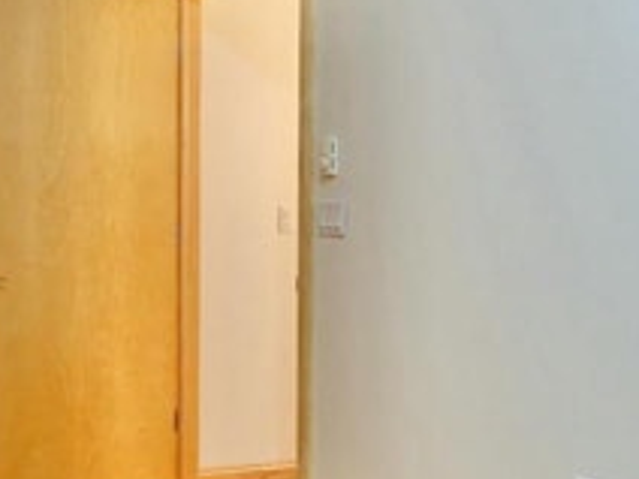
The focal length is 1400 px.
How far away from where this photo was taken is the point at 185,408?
5374 mm

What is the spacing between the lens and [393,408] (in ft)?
13.7

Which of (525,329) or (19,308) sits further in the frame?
(19,308)

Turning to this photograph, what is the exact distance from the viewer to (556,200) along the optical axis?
11.9 ft

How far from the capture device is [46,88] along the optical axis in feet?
16.6

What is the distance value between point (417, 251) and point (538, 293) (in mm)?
508

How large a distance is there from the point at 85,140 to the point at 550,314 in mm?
2176

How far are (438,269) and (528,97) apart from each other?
0.56 meters

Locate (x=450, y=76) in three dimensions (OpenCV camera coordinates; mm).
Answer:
(355, -446, 3976)

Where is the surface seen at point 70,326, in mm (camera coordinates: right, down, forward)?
(-920, 322, 5122)

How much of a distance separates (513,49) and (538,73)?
116mm

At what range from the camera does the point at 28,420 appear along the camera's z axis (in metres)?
5.01

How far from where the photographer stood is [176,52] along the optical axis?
5375 mm

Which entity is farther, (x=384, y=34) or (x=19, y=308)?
(x=19, y=308)

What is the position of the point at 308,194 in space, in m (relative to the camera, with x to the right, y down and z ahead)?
(-0.04, -0.14, 4.56)

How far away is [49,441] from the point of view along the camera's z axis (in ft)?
16.5

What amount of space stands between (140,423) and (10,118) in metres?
1.24

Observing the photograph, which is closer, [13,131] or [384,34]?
[384,34]

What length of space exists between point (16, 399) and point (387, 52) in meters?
1.88

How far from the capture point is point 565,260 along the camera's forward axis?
11.8 feet

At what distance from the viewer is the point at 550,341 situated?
3627mm
